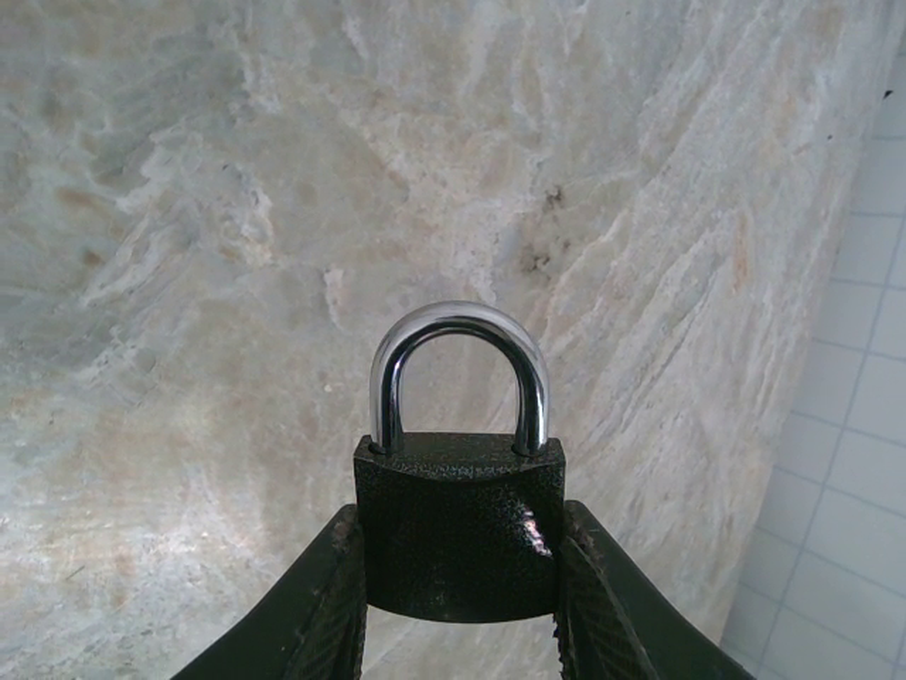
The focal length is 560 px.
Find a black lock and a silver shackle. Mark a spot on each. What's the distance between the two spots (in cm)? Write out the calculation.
Black lock: pixel (460, 510), depth ≈ 7.9 cm
Silver shackle: pixel (476, 319), depth ≈ 7.8 cm
Offset across the image ≈ 2.7 cm
Depth offset = 7.9 − 7.8 = 0.1 cm
Straight-line distance = √(offset across the image² + depth offset²) = √(2.7² + 0.1²) = 2.7 cm
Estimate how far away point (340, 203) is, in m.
0.208
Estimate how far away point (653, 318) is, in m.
0.349
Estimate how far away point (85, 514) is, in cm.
17.8
